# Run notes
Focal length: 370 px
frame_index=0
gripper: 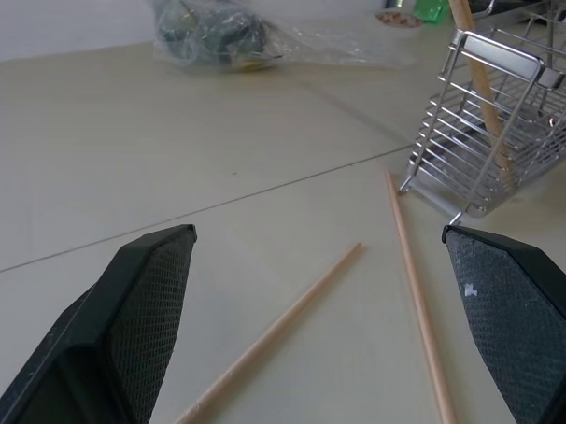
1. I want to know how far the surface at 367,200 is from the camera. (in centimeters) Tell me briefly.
Roughly 33.8 cm from the viewpoint.
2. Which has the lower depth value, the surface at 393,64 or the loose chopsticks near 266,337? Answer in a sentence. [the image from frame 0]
I'd say the loose chopsticks near 266,337.
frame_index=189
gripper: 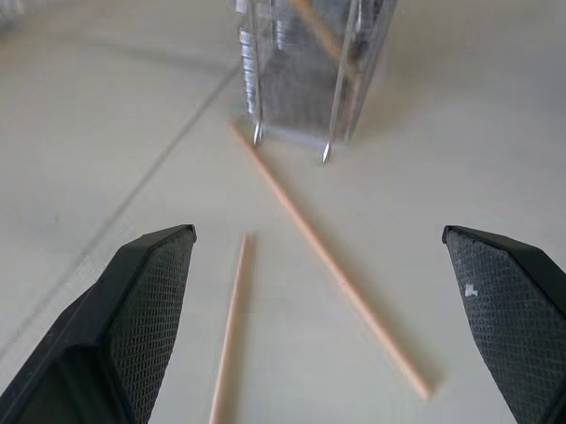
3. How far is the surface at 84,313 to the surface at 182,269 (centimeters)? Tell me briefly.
Close to 3.2 cm.
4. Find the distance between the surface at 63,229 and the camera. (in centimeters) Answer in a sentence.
I'd estimate 26.1 cm.
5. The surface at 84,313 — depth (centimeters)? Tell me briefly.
Depth: 6.3 cm.
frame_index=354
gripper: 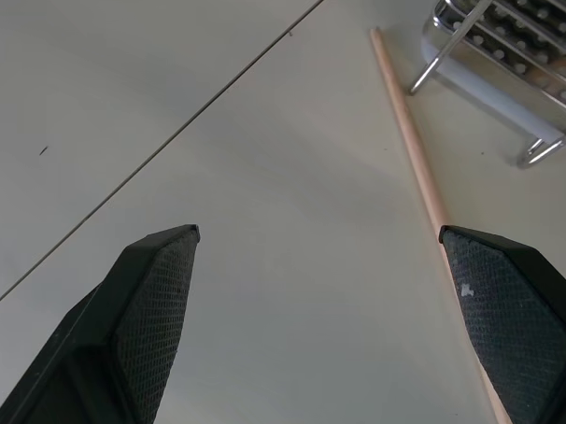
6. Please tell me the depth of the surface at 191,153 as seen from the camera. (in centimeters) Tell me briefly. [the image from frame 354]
16.7 cm.
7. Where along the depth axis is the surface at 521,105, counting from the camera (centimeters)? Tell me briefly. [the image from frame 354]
Looks like 14.7 cm.
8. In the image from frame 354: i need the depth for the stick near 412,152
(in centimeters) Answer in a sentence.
That's 16.2 cm.
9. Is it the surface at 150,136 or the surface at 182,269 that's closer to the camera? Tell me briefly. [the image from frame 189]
The surface at 182,269, I think.
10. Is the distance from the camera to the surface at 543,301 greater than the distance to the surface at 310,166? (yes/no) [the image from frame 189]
No
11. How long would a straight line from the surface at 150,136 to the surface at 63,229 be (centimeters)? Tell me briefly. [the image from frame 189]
Around 9.6 cm, point to point.
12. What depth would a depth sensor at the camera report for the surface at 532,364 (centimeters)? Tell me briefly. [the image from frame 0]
Maybe 6.7 cm.
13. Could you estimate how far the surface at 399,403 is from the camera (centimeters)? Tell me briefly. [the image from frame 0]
Maybe 21.0 cm.
